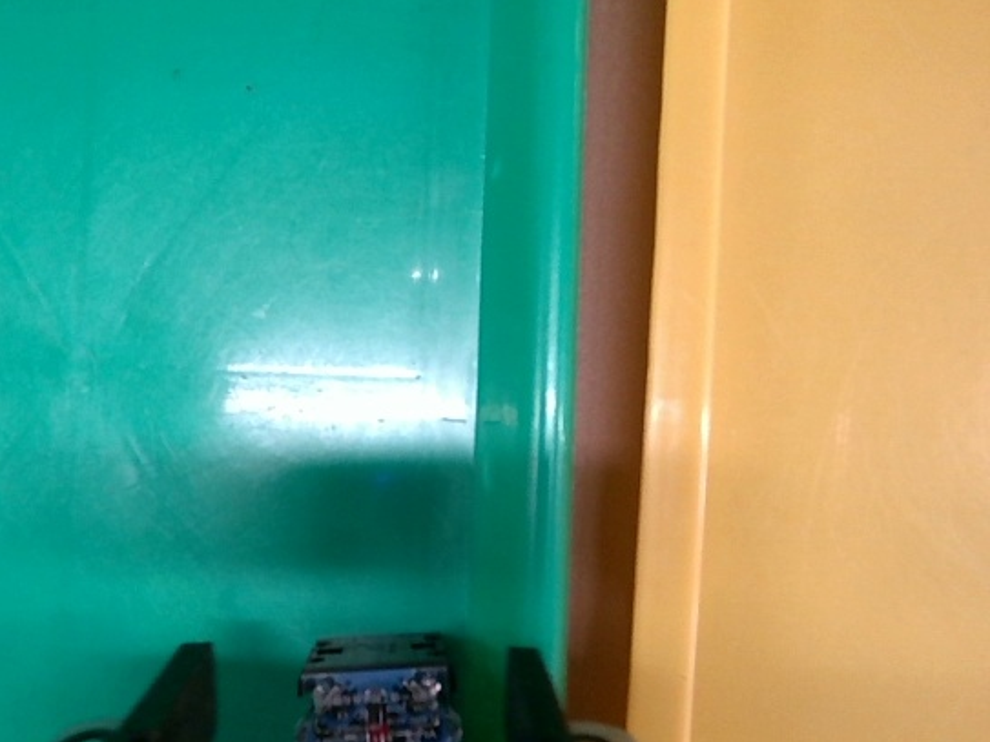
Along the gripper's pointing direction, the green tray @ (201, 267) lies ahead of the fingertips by 3.5 centimeters.
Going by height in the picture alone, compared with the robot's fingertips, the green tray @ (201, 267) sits higher.
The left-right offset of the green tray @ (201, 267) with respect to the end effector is 4.5 centimeters left.
